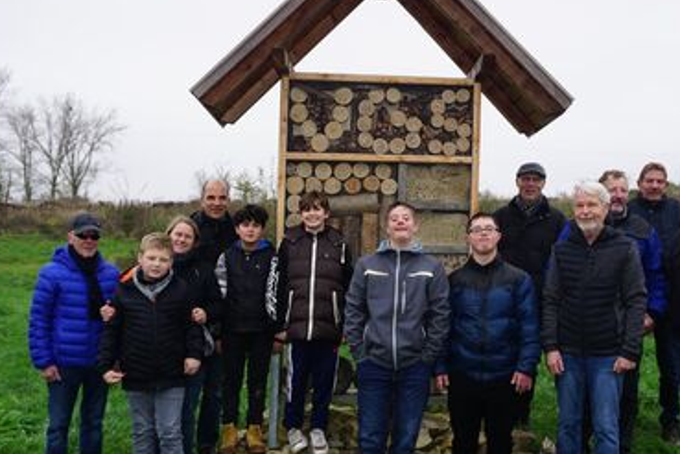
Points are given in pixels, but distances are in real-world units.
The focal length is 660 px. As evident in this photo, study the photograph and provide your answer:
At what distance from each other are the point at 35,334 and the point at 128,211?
2351 centimetres

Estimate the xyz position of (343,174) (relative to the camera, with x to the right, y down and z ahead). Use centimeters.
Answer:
(4, -46, 586)

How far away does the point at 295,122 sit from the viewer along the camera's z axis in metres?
5.89

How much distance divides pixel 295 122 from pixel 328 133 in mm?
305

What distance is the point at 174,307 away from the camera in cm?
465

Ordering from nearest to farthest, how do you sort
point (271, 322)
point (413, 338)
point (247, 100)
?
point (413, 338) → point (271, 322) → point (247, 100)

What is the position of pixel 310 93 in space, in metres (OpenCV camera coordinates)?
(-0.25, -1.18, 5.95)

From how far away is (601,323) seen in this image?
14.0 feet

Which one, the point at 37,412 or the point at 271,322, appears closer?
the point at 271,322

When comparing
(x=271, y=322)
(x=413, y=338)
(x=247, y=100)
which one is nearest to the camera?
(x=413, y=338)

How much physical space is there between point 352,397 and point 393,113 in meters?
2.58

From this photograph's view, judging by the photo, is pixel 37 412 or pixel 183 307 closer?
pixel 183 307

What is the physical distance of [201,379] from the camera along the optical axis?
530 cm

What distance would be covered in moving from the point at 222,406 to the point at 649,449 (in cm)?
371

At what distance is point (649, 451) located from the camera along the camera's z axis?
5.46 meters

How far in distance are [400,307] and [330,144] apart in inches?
79.9

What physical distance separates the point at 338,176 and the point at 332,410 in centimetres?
208

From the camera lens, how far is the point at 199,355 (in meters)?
4.66

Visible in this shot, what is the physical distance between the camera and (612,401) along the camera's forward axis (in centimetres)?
428

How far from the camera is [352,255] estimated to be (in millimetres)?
5401

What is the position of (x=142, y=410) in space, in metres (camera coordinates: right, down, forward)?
(-1.37, 1.28, 4.66)

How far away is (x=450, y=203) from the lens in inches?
233
